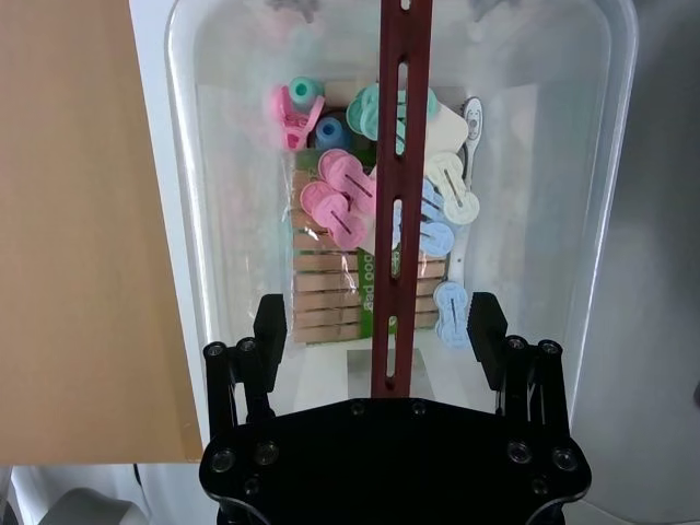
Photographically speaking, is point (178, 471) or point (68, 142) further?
point (178, 471)

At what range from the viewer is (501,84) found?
307 mm

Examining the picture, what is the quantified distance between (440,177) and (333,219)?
0.085 meters

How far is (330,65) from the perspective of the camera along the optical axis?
0.298m

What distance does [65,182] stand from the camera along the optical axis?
0.388 m

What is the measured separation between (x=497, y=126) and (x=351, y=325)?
0.194m

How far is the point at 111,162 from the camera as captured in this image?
0.382 m

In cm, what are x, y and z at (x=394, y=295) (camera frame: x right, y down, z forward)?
(2.1, 1.4, 19.2)

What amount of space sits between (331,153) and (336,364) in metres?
0.169

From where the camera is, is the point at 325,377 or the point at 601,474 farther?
the point at 601,474

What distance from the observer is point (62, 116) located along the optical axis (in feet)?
1.212

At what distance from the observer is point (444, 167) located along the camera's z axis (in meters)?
0.314

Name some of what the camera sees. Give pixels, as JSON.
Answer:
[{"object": "handle", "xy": [399, 131]}]

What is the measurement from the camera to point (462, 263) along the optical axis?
0.357 meters

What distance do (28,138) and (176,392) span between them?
0.915 ft

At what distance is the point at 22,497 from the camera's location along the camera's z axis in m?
0.642

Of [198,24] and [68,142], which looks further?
[68,142]

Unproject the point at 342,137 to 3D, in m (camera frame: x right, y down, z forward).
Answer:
(-0.004, -0.091, 0.309)
